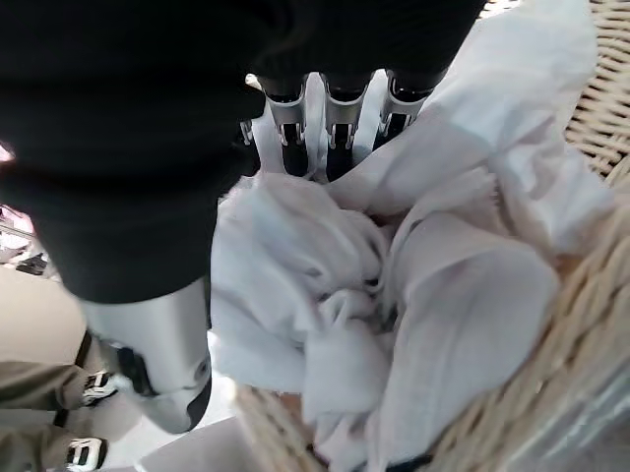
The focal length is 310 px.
What is the true 3D distance from pixel (x=406, y=320) to pixel (x=169, y=228), in cm? Return JSON.

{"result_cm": 8.2}

how far between pixel (x=308, y=45) and pixel (x=196, y=300)
(in cm) Return JSON.

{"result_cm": 6.1}

What's the range from the camera to pixel (x=169, y=228), in cm? Return JSON.

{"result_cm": 6.1}

